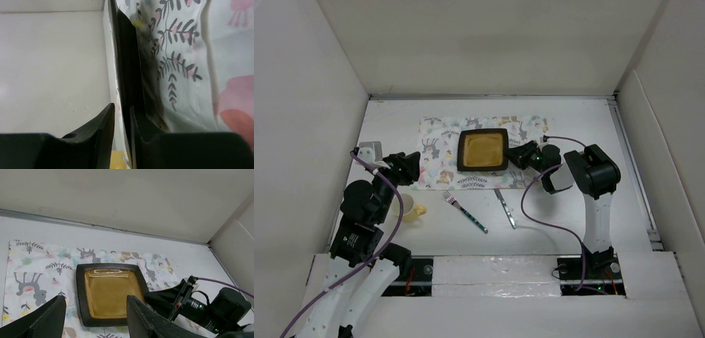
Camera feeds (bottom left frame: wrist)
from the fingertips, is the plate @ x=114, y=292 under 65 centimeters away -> Yep
